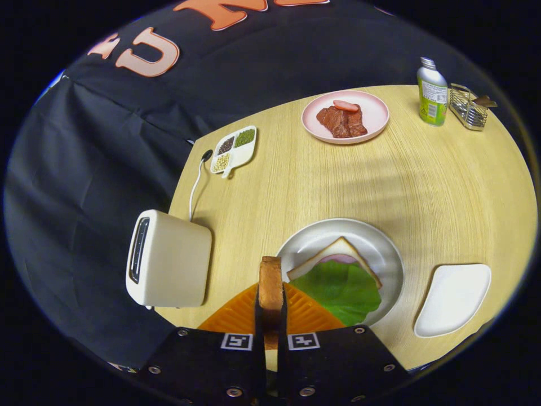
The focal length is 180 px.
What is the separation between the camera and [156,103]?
67.1cm

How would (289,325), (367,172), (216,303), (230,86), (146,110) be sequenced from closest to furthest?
(289,325), (367,172), (216,303), (230,86), (146,110)

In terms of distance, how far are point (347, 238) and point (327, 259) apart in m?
0.046

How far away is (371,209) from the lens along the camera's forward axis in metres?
0.264

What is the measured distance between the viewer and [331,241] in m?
0.264

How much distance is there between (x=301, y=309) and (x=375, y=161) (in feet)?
1.008

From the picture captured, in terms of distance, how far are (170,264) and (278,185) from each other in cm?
27.9

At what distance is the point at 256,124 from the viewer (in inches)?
21.16

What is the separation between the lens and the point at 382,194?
263 mm

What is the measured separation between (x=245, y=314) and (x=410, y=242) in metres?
0.254

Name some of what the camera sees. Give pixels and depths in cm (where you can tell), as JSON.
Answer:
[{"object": "orange ribbed mat", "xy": [303, 316], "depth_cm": 8.8}, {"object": "white round plate", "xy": [311, 239], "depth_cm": 28.1}, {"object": "white tray", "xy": [452, 299]}, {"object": "cream toaster", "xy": [167, 260], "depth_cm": 28.2}, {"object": "green bottle", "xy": [432, 93]}, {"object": "green leaf", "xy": [342, 288], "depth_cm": 20.9}]

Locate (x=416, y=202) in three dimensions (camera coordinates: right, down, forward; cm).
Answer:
(23.1, -0.5, 22.7)

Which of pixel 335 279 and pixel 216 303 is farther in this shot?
pixel 216 303

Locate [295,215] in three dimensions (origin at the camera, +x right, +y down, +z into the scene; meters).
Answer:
(0.046, 0.026, 0.332)

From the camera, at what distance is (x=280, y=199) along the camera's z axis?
1.199 feet

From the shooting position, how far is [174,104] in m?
0.715

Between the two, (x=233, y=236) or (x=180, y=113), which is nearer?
(x=233, y=236)

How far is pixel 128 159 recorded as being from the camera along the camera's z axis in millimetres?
757
